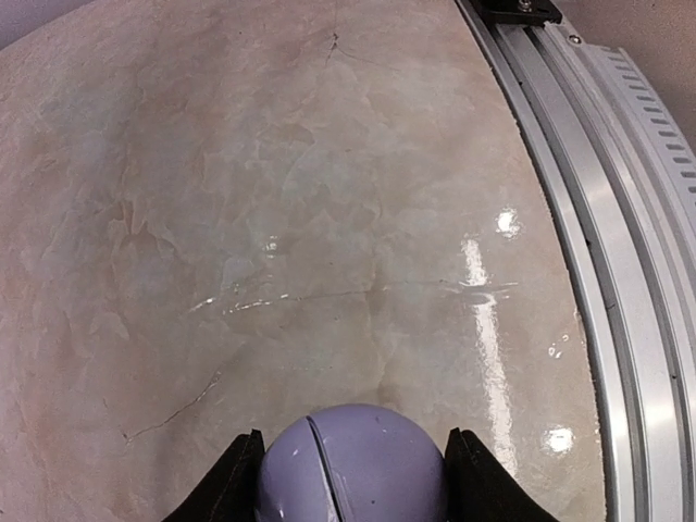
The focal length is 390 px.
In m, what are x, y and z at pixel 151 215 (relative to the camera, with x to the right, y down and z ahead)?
(-0.103, -0.024, 0.181)

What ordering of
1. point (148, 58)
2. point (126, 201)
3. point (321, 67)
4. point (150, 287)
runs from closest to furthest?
1. point (150, 287)
2. point (126, 201)
3. point (321, 67)
4. point (148, 58)

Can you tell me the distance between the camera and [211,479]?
2.70 inches

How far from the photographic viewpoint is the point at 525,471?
0.395 feet

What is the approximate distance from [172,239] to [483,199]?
5.89 inches

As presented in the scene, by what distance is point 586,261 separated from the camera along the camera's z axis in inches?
6.02

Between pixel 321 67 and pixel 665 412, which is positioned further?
pixel 321 67

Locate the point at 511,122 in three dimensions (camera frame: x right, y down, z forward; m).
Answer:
(0.089, -0.077, 0.189)

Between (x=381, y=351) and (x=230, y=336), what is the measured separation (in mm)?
62

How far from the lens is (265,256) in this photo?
0.545ft

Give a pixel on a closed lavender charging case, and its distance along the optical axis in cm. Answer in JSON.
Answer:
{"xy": [350, 467], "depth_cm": 7.6}

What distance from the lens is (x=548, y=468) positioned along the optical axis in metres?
0.12

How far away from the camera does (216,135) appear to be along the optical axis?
0.658 ft

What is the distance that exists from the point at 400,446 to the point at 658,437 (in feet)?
0.43

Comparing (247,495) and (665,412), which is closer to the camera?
(247,495)

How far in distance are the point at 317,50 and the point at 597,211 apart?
19.5 cm

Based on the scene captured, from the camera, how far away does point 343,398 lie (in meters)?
0.14

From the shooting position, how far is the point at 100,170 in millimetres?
201
